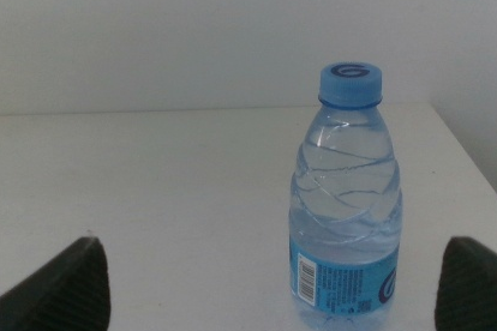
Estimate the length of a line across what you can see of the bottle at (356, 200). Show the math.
Physical size ≈ 5.9 cm
Opposite edges: (291, 200), (401, 200)
Size in the image = 401 − 291 = 110 px
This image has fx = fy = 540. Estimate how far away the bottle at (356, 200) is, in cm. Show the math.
Depth = focal length × physical size ÷ size in the image = 540 × 5.9 ÷ 110 = 29.0 cm
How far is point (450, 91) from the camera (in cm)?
63.3
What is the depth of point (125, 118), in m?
0.636
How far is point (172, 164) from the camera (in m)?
0.532
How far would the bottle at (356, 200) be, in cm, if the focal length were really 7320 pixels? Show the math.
Depth = focal length × physical size ÷ size in the image = 7320 × 5.9 ÷ 110 = 392.6 cm
